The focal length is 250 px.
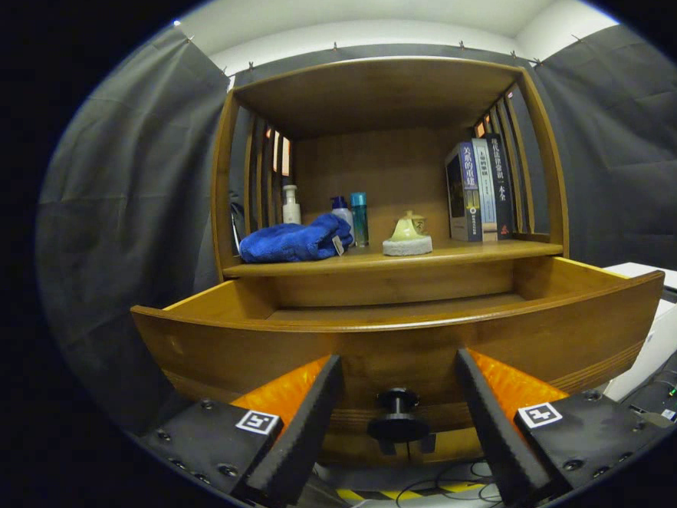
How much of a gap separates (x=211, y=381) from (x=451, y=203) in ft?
2.141

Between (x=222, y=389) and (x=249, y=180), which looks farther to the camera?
(x=249, y=180)

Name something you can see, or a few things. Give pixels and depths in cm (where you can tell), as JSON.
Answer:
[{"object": "blue-capped bottle", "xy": [341, 209]}, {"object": "wooden cabinet", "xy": [375, 101], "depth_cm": 48.6}]

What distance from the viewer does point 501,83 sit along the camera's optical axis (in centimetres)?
32.2

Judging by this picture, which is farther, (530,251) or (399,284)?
(399,284)

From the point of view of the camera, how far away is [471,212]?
1.529 feet

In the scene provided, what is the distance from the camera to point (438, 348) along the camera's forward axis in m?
0.142

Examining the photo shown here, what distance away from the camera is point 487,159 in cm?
43.8

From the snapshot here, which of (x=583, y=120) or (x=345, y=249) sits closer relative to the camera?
(x=345, y=249)

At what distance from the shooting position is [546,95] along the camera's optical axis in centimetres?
93.1

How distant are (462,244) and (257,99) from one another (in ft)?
1.865

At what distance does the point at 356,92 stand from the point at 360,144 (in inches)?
9.84

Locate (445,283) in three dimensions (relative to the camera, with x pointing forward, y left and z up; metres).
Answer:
(0.454, -0.207, -0.067)

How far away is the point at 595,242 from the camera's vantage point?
88.8 cm

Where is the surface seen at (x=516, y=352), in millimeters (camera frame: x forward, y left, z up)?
(131, -120, -82)

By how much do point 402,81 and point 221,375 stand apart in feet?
2.005

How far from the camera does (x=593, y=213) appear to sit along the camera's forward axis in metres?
0.888

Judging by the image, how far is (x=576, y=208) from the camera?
3.226 ft
